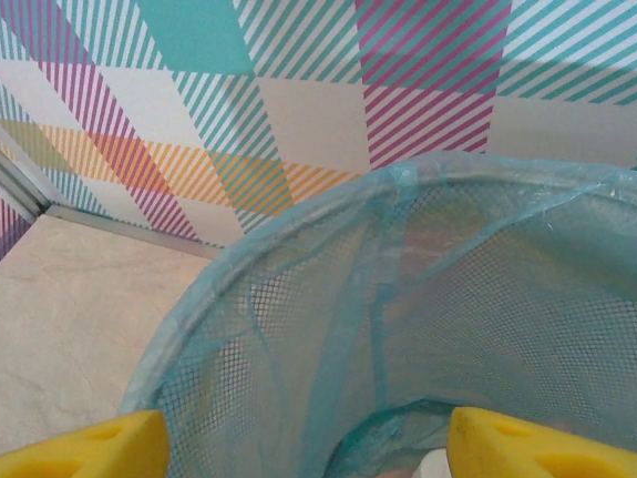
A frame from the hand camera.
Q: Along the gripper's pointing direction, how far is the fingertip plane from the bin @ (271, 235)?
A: Roughly 114 mm
